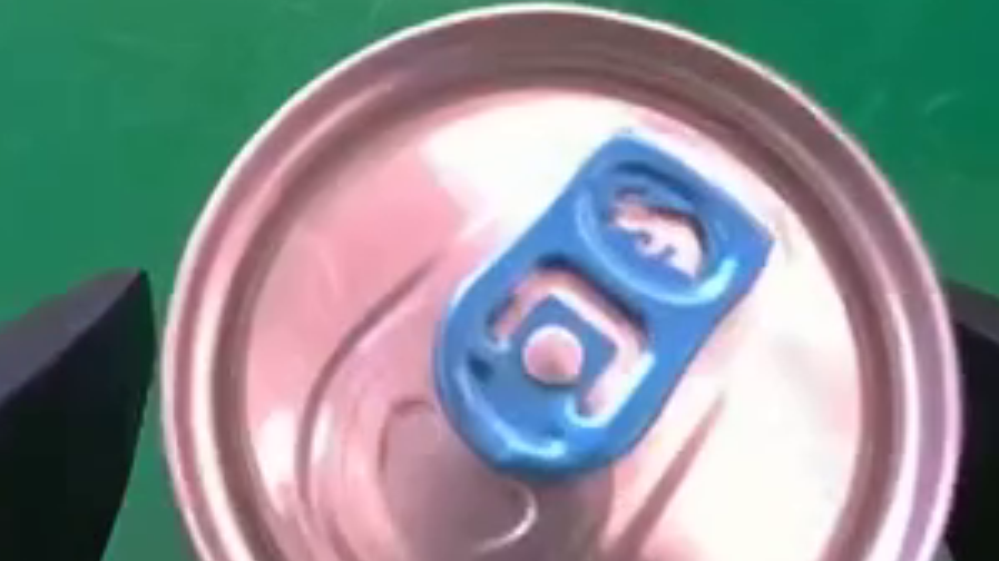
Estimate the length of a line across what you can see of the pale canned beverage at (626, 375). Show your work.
Physical size ≈ 6.1 cm
Edge pixels: (165, 375), (957, 375)
Size in pixels = 957 − 165 = 792 px
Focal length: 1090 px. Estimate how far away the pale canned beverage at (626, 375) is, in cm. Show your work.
Distance = focal length × physical size / size in pixels = 1090 × 6.1 / 792 = 8.4 cm
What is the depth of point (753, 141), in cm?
9.1
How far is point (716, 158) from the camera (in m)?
0.091
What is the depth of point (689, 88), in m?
0.092
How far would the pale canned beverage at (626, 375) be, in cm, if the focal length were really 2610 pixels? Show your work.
Distance = focal length × physical size / size in pixels = 2610 × 6.1 / 792 = 20.1 cm
